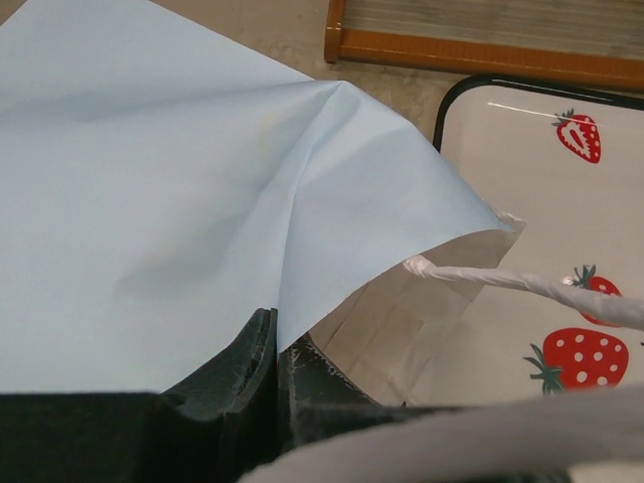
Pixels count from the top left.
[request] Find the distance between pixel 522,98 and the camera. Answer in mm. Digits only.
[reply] 333
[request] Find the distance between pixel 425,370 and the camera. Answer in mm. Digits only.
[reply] 275
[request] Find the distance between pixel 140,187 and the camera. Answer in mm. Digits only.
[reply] 206
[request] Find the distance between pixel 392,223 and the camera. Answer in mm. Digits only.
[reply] 135
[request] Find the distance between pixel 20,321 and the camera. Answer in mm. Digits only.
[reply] 191
